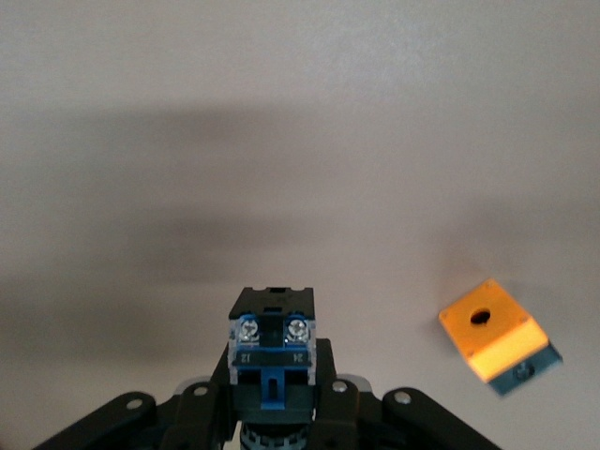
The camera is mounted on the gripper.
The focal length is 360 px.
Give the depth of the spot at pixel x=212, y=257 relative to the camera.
~37.2 cm
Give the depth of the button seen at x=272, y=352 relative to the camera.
~12.2 cm
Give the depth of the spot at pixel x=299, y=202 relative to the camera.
~35.2 cm
